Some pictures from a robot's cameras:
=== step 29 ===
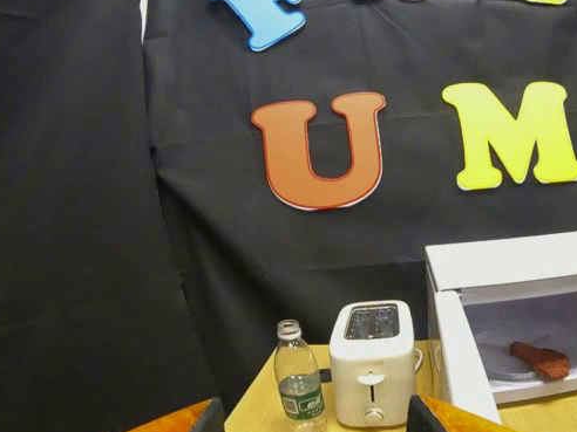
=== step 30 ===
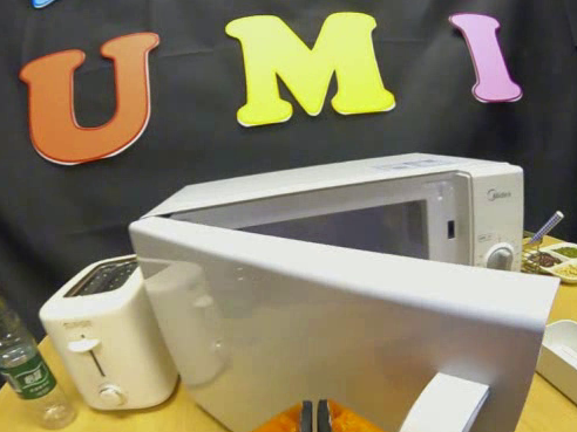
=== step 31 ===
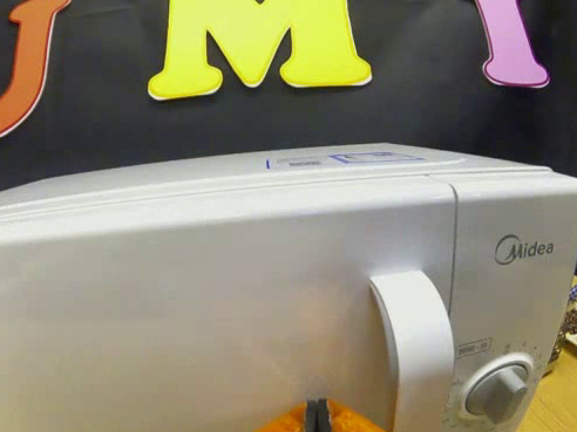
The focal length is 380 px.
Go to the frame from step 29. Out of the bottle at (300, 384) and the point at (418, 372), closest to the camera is the bottle at (300, 384).
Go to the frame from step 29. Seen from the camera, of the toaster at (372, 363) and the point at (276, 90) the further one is the point at (276, 90).
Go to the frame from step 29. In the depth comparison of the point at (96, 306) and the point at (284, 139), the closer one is the point at (96, 306).
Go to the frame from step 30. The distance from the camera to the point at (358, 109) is 76 centimetres.
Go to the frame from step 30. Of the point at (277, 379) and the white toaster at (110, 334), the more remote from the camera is the white toaster at (110, 334).
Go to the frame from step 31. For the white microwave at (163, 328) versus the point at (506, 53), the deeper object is the point at (506, 53).
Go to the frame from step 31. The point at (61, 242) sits 11 centimetres from the camera.
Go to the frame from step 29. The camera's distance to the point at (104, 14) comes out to 69 centimetres.
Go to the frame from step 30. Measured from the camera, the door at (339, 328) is 15 centimetres away.
